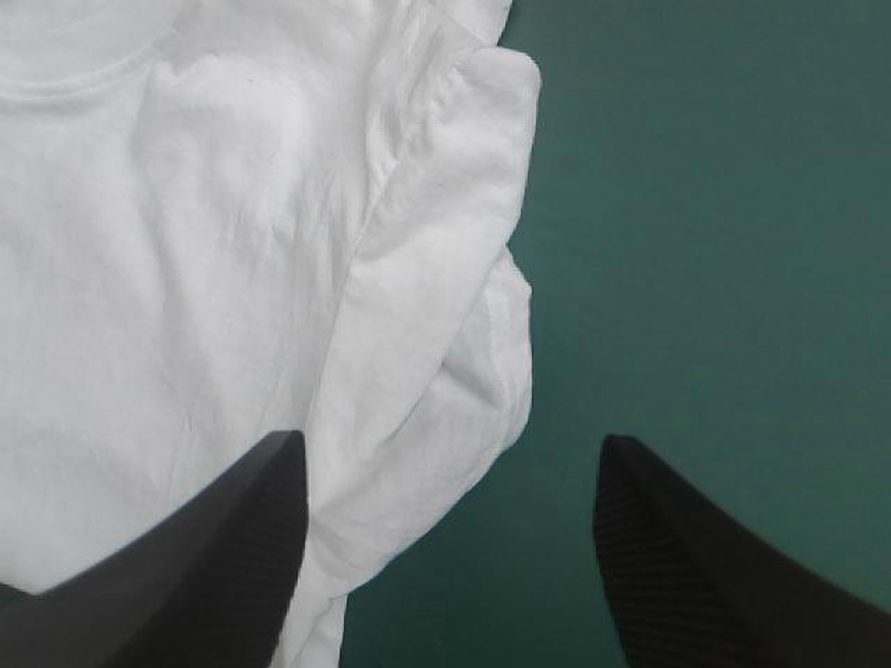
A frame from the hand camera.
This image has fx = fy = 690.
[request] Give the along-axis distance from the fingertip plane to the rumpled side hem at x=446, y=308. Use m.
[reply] 0.130
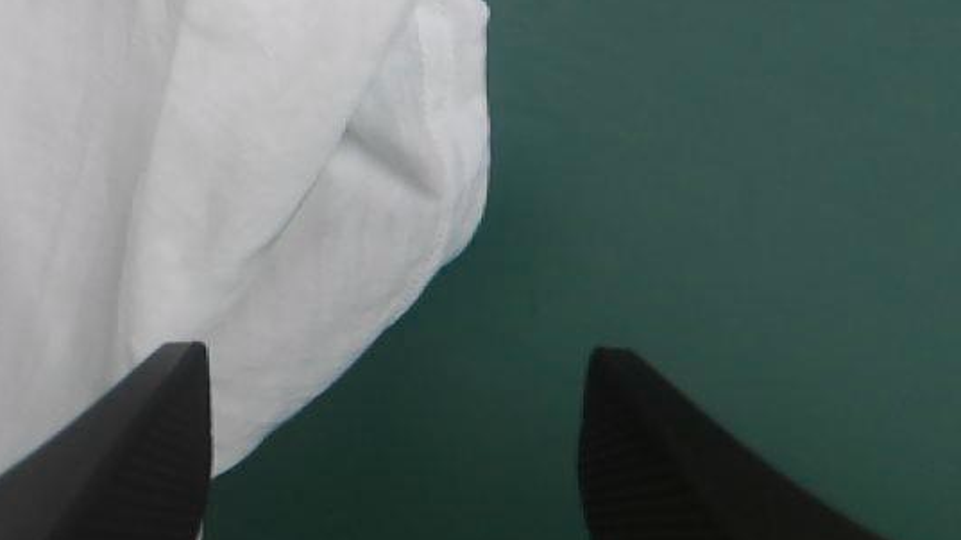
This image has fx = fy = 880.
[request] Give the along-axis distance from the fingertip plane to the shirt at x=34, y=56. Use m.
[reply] 0.105
